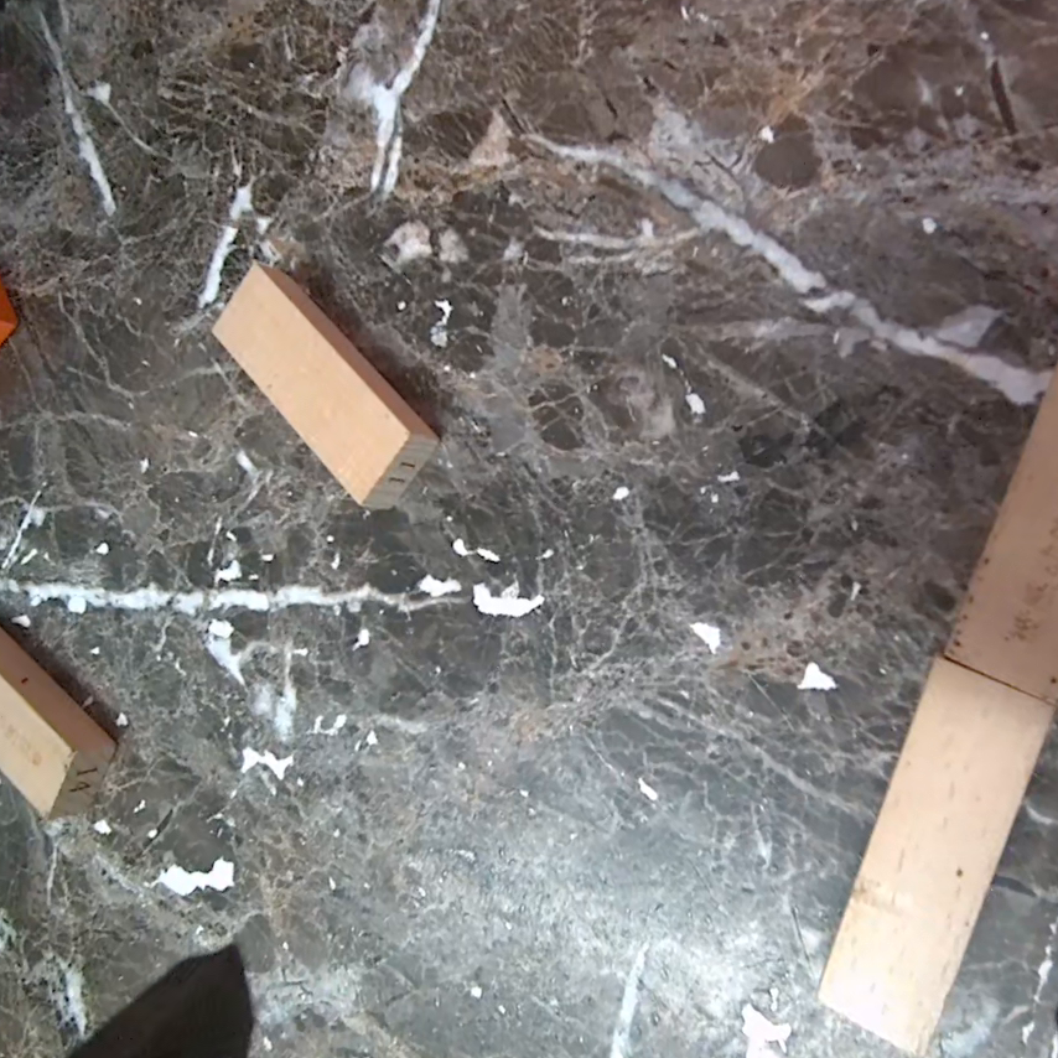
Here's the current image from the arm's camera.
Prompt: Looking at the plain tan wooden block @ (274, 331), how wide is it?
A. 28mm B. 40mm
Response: A.

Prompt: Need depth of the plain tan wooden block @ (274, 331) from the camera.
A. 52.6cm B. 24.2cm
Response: B.

